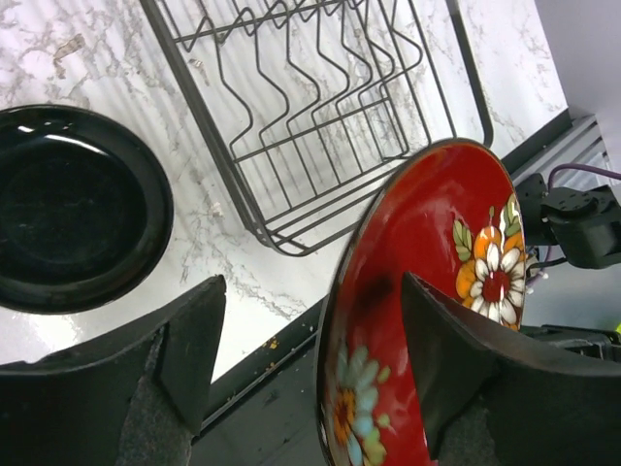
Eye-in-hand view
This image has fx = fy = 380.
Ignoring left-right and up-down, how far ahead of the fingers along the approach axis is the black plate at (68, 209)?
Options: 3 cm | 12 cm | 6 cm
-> 12 cm
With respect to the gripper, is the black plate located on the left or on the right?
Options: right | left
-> left
